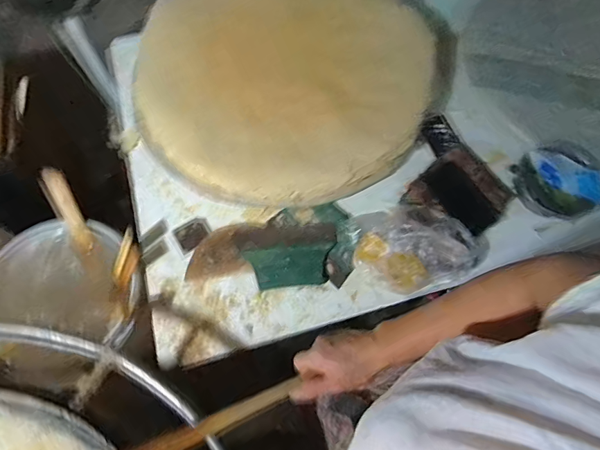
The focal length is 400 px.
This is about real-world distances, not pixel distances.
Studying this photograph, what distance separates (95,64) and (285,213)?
68.1cm

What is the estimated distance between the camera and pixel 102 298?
79.7 centimetres

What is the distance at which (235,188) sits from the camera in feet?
2.558

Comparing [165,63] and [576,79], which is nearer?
[165,63]

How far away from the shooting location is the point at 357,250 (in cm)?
77.8

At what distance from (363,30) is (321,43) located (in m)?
0.102

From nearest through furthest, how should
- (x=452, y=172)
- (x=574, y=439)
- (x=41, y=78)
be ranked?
(x=574, y=439), (x=452, y=172), (x=41, y=78)

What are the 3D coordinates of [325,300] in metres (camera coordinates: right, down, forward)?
(0.049, 0.143, 0.762)

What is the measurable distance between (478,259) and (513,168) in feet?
0.789

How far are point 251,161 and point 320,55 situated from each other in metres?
0.286

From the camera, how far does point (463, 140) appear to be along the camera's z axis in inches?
36.42

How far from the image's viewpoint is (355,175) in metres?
0.775

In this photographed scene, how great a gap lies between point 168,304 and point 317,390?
383 mm

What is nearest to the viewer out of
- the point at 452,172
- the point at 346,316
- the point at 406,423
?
the point at 406,423

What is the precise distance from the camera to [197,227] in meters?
0.815

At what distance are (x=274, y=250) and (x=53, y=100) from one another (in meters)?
1.045

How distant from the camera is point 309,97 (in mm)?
813

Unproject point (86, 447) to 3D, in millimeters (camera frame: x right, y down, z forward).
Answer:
(-269, 280, 505)

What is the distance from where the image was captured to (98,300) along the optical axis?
79.1cm

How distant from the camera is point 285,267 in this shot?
77.2 cm

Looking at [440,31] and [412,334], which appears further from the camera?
[440,31]

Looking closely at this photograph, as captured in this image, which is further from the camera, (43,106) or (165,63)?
(43,106)

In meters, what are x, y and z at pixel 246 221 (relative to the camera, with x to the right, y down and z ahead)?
(-0.109, -0.006, 0.823)
